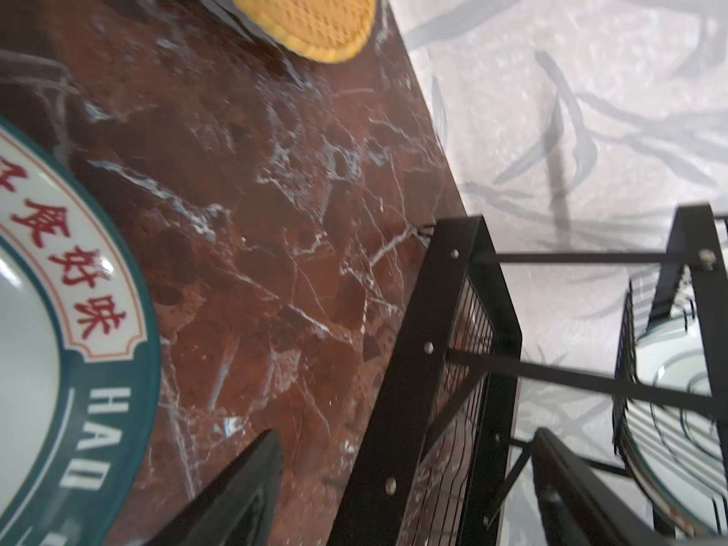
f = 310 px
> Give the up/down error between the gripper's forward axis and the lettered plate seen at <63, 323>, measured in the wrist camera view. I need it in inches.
0.8 inches up in the wrist view.
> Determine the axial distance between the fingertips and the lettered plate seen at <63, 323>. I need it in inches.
Roughly 1.2 inches.
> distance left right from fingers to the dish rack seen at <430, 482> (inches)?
About 1.2 inches to the right, I think.
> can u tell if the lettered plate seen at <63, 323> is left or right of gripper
The lettered plate seen at <63, 323>? left.
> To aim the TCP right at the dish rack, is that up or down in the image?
Down, toward the dish rack.
